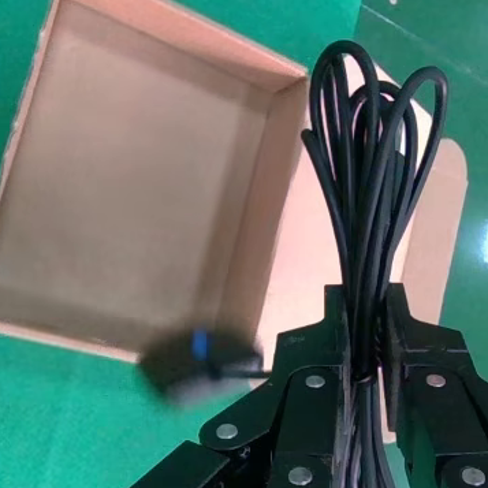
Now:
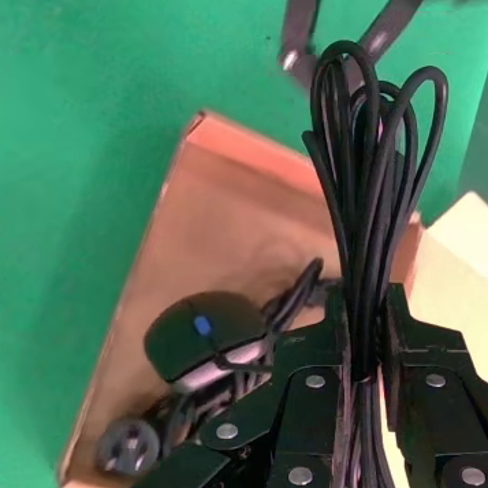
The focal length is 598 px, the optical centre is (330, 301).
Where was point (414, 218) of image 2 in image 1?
[304, 75]
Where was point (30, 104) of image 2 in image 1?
out of view
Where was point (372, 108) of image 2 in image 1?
on the gripper
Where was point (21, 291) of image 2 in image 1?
out of view
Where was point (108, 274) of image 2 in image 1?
out of view
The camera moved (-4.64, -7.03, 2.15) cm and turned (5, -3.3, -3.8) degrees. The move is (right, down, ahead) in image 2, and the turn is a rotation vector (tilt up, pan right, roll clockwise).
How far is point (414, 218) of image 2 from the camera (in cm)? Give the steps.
Match in image 1: (304, 75)
Lens distortion: small
Without the rotation = (304, 75) rotated by (-5, 3.3, 3.8) degrees = (352, 133)
Shift in y = 133 - 218 = -85 px
Pixels from centre = 133 - 301 = -168 px
Depth = (focal length × move down - pixels from centre × move ahead) / shift = (598 × (-7.03) - (-168) × 2.15) / (-85) = (-4203.94 - (-361.2)) / (-85) = -3842.74 / (-85) = 45.2 cm
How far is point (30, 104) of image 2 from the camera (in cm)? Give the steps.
Match in image 1: out of view, so can't triangulate
Estimated depth ≈ 36.6 cm
